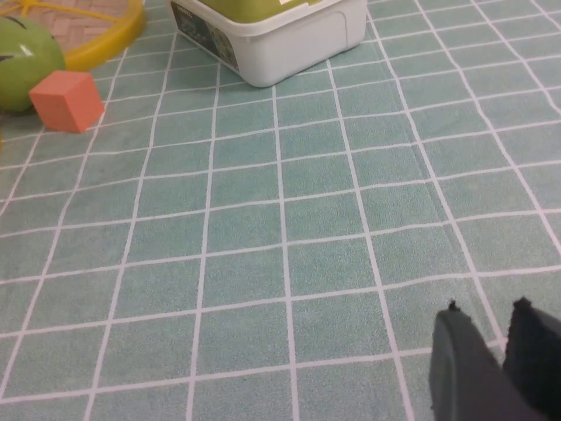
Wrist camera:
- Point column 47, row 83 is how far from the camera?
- about 45.0 cm
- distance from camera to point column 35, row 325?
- about 30.4 cm
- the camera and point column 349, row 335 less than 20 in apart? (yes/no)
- yes
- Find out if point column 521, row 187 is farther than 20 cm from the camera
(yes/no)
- yes
